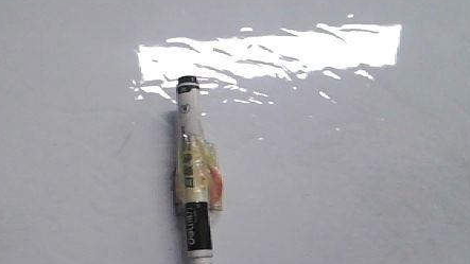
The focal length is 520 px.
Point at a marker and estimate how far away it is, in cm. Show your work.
Location: (193, 150)
Opposite edges: (180, 177), (210, 176)
Apparent size = sqrt((210 - 180)**2 + (177 - 176)**2) = 30 px
Physical size ~ 1.8 cm
Depth = focal length * physical size / apparent size = 520 * 1.8 / 30 = 31.2 cm
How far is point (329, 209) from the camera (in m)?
0.339
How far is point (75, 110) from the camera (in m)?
0.340
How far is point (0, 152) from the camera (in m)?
0.327
